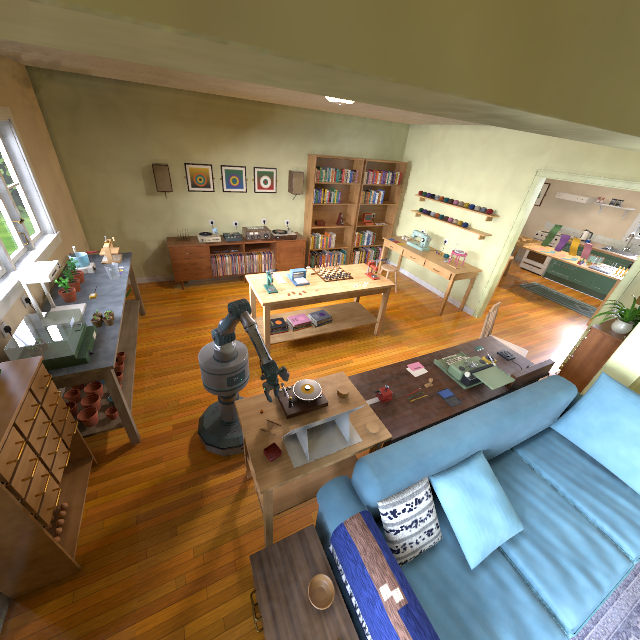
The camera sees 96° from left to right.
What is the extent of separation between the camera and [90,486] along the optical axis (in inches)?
80.32

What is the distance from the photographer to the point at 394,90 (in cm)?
35.0

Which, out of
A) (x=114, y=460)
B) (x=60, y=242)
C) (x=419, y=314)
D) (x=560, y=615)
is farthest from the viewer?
(x=419, y=314)

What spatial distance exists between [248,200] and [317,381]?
12.501 feet

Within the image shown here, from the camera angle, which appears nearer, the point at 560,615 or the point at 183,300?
the point at 560,615

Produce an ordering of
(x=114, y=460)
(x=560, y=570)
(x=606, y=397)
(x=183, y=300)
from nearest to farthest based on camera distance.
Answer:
(x=560, y=570), (x=606, y=397), (x=114, y=460), (x=183, y=300)

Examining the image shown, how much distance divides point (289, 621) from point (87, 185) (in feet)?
16.239

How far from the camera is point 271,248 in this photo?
16.198ft

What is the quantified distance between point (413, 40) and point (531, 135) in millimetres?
4635

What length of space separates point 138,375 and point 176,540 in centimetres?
171.7

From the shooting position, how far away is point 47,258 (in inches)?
106.82

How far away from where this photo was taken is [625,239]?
5.684 meters

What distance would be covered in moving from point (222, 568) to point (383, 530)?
1018 millimetres

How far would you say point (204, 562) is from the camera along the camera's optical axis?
174.2cm

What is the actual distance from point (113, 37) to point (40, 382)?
1974mm

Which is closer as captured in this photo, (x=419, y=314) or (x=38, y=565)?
(x=38, y=565)

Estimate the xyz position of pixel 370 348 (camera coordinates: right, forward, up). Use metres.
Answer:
(0.660, 3.721, -0.372)

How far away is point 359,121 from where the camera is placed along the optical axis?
4.832 meters

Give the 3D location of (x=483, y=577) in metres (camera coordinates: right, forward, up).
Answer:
(0.816, 1.422, -1.286)

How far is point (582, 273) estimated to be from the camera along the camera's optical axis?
233.87 inches

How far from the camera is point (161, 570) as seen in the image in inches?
66.64

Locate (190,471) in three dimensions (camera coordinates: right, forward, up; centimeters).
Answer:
(-99.7, 219.2, -116.6)

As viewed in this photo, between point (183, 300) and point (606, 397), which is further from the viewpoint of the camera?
point (183, 300)
